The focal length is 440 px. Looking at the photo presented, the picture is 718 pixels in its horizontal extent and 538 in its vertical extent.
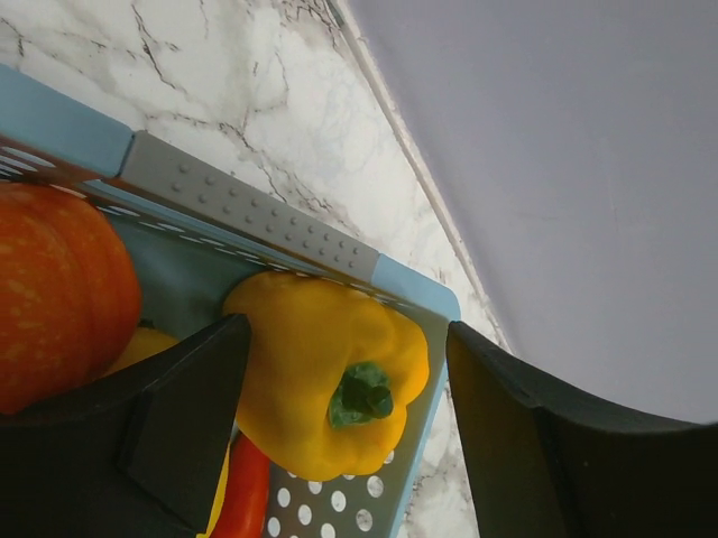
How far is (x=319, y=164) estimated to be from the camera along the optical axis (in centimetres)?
22.2

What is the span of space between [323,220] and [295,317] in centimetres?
9.7

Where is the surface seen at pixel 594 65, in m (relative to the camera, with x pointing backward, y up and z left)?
(-0.179, 0.086, -0.095)

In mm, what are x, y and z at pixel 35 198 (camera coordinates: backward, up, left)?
(-97, 17, 73)

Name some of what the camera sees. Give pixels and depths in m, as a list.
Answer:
- blue basket (67,126): 0.078 m
- orange pumpkin (56,291): 0.090 m
- yellow pepper (325,370): 0.140 m

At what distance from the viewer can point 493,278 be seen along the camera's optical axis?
0.358 metres

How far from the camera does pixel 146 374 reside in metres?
0.092

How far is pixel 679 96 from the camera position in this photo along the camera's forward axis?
170mm

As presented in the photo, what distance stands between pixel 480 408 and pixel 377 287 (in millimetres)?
56

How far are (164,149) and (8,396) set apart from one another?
58 mm

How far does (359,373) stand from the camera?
150mm

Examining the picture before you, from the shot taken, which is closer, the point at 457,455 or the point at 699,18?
the point at 699,18

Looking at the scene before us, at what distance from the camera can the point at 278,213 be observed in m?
0.111

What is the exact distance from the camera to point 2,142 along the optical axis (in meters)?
0.078

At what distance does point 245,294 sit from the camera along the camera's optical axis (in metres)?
0.166

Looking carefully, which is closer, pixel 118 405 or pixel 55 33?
pixel 118 405

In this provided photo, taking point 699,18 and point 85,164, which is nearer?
point 85,164

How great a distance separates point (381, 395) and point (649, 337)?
251mm
